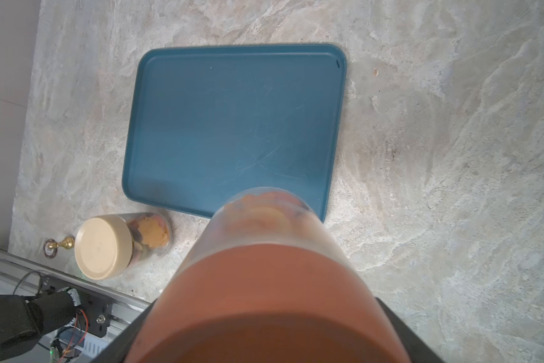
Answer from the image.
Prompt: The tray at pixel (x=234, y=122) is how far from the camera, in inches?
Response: 14in

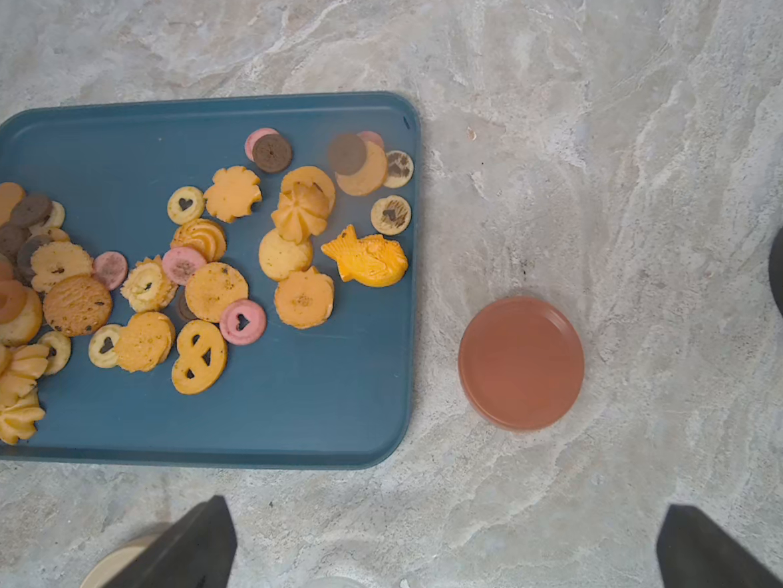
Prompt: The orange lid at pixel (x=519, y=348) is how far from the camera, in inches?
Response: 12in

